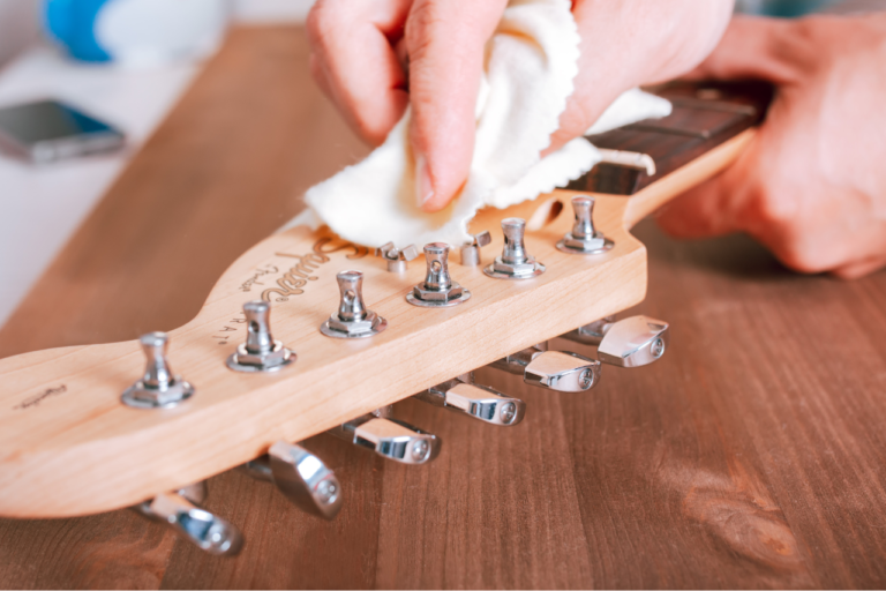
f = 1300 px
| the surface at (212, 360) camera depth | 33 centimetres |
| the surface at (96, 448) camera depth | 30 centimetres |
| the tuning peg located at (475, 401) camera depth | 33 centimetres |
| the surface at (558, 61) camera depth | 40 centimetres |
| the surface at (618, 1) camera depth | 42 centimetres |
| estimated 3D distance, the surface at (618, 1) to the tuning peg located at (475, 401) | 15 centimetres |
